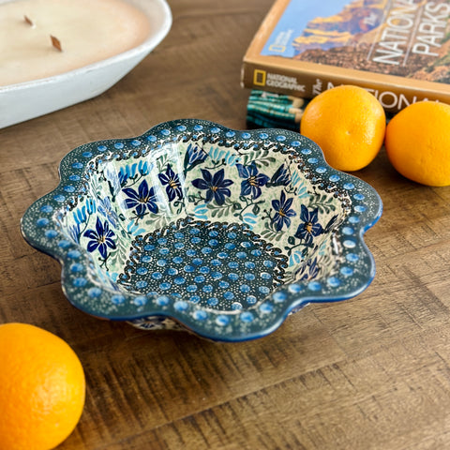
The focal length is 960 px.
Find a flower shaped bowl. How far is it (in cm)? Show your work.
Pixel: (204, 229)
Edge pixels: (22, 226), (370, 226)
Apparent size = 370 - 22 = 348 px
Physical size ≈ 25.8 cm
Depth = focal length · physical size / apparent size = 960 · 25.8 / 348 = 71.2 cm
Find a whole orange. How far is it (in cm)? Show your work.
Pixel: (345, 126)
Edge pixels: (320, 94), (371, 161)
Apparent size = √((371 - 320)² + (161 - 94)²) = 84 px
Physical size ≈ 6.8 cm
Depth = focal length · physical size / apparent size = 960 · 6.8 / 84 = 77.7 cm
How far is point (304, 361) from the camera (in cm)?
64.7
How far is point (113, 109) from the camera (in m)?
0.870
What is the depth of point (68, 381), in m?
0.585
